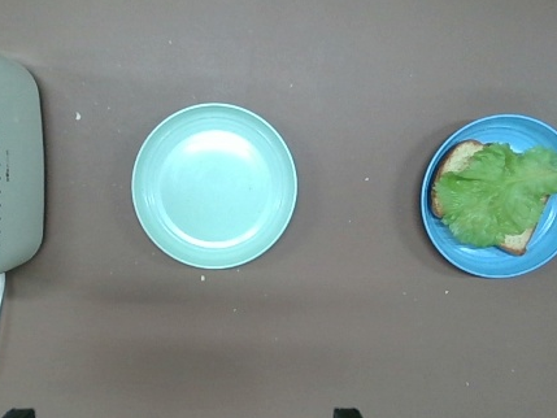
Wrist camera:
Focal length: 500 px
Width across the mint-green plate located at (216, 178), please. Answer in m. Looks like 0.197m.
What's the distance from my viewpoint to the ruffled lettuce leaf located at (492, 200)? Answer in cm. I'd estimate 59.4cm.
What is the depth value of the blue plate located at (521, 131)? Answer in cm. 60.8cm or so.
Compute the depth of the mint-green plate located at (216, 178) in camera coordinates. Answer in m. I'd say 0.620m.
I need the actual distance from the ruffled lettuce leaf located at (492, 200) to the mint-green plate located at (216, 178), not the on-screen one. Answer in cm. The distance is about 33.1cm.
